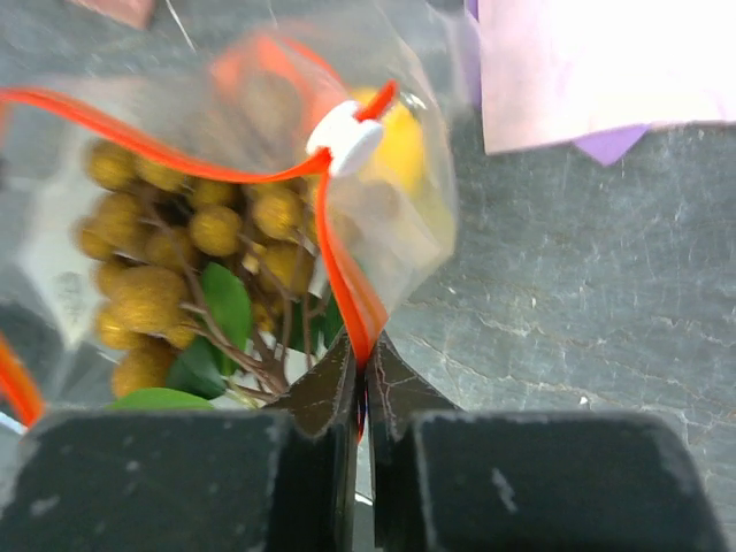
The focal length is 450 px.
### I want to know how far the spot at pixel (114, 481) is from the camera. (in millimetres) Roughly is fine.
31

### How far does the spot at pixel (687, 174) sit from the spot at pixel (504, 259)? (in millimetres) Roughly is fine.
129

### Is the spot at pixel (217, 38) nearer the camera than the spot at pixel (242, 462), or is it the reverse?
spot at pixel (242, 462)

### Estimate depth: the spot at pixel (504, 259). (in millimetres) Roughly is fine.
328

